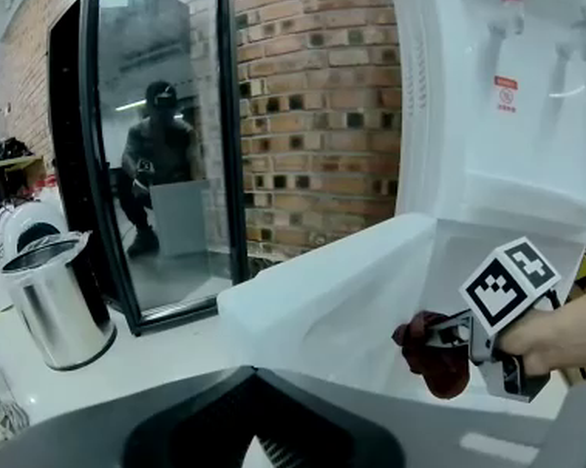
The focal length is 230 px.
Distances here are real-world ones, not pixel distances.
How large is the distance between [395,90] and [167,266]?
30.75 inches

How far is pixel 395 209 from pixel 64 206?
1057 mm

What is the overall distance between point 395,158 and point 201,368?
74.6 centimetres

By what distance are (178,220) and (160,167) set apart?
14.5 cm

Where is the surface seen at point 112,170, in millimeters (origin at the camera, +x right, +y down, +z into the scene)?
(-408, -157, 430)

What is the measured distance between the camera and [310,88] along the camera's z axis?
63.0 cm

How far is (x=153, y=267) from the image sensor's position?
550mm

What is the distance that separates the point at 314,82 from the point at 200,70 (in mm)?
316

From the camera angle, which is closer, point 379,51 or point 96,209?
point 96,209

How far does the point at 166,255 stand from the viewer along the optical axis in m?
0.57

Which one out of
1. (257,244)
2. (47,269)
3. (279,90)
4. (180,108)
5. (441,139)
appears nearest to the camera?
(441,139)

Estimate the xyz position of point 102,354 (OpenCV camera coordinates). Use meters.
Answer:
(-0.515, 0.333, 0.458)

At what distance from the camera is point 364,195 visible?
2.241ft

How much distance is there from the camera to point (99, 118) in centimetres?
37.8

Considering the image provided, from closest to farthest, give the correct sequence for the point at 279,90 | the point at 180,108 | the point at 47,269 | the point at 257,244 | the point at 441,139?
the point at 441,139 → the point at 47,269 → the point at 180,108 → the point at 279,90 → the point at 257,244

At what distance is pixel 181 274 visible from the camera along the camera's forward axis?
607 millimetres

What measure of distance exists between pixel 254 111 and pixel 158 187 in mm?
390

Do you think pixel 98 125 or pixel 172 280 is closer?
pixel 98 125

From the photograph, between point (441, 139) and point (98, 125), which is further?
point (98, 125)

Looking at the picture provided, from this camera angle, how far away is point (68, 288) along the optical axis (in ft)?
1.27

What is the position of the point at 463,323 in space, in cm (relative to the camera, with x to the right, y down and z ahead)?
(20.4, 10.0, 24.0)

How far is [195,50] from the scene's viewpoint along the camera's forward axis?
47.5 centimetres

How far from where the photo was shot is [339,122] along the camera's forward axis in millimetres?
640
